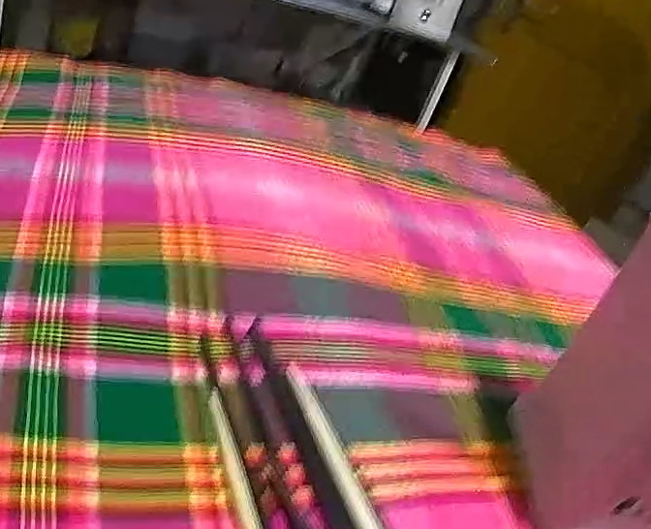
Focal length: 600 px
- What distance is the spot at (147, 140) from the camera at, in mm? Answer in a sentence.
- From the viewpoint of this photo, the spot at (147, 140) is 408 millimetres away.
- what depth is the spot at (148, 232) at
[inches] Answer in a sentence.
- The spot at (148, 232) is at a depth of 12.3 inches.
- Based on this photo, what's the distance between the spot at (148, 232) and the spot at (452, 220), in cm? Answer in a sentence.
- The vector from the spot at (148, 232) to the spot at (452, 220) has a length of 26.3 centimetres.
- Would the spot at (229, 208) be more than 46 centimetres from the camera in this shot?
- no
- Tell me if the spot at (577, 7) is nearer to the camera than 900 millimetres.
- no
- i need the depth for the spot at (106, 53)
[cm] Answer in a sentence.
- From the lens, the spot at (106, 53) is about 137.1 centimetres away.
